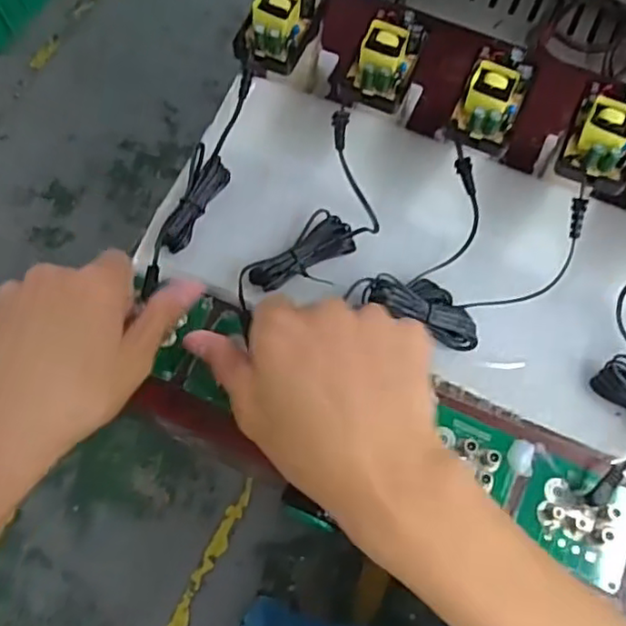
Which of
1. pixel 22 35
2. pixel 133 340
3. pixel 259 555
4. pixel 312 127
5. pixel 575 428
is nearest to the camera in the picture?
pixel 133 340

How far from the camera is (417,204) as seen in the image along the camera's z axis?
46.5cm

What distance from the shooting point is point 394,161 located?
1.553 feet

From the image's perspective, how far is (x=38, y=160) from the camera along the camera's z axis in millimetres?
1562

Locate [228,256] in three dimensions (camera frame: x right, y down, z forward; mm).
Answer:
(-59, -40, 441)

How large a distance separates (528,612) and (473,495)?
5.0 centimetres

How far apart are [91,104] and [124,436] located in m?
0.981

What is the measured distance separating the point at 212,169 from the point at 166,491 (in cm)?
81.5

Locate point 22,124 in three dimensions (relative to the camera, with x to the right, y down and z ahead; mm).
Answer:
(-705, -458, 1510)

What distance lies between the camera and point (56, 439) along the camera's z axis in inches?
12.00

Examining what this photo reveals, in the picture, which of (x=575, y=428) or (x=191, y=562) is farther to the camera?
(x=191, y=562)

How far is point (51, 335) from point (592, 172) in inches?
12.69

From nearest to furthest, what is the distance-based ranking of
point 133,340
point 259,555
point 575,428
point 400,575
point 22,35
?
point 400,575, point 133,340, point 575,428, point 259,555, point 22,35

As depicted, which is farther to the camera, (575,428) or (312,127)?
(312,127)

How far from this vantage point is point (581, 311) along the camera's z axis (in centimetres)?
42.4

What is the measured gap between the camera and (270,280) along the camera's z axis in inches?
16.61

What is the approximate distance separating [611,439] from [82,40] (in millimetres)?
1645

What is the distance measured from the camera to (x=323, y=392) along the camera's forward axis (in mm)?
292

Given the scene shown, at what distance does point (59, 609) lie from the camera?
103.5 cm

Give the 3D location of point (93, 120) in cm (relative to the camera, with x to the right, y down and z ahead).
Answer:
(-59.1, -51.8, 167.8)

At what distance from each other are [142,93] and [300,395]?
1.311 m

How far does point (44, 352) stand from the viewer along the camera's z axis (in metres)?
0.309
